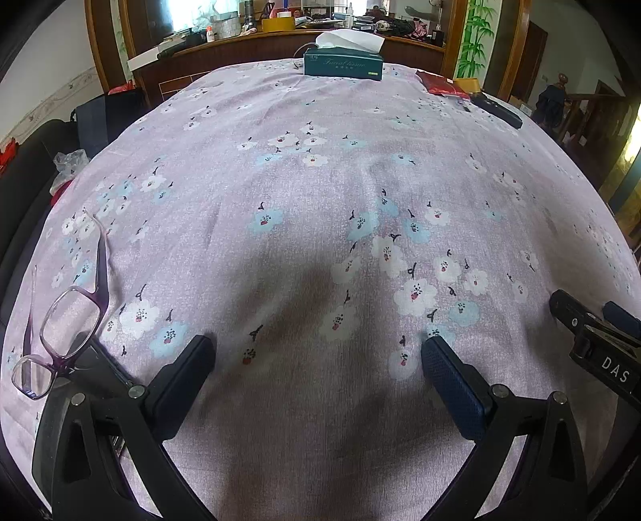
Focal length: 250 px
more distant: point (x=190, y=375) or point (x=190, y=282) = point (x=190, y=282)
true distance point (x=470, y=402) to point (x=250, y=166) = 21.2 cm
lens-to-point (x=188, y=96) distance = 32.7 cm
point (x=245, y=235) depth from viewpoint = 14.9 cm
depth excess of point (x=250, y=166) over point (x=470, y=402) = 12.8 cm
